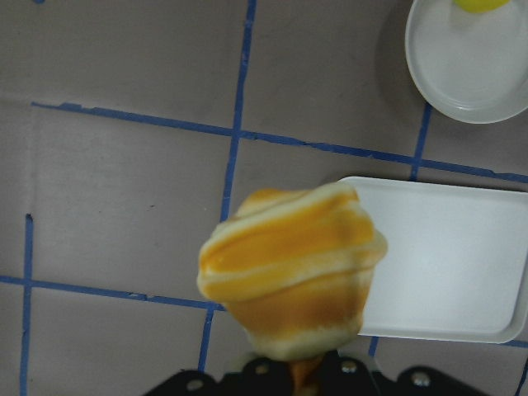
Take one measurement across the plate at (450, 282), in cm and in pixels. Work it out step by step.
Physical size ≈ 22.4 cm
Edge pixels: (429, 339), (437, 185)
Apparent size = √((437 − 429)² + (339 − 185)²) = 154 px
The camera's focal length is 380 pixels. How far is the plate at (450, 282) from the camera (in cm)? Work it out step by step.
Distance from the camera = focal length × physical size ÷ apparent size = 380 × 22.4 ÷ 154 = 55.3 cm
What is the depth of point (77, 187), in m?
0.49
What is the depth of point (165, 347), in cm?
53.7
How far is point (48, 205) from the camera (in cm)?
49.1
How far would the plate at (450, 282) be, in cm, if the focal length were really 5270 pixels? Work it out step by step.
Distance from the camera = focal length × physical size ÷ apparent size = 5270 × 22.4 ÷ 154 = 766.5 cm
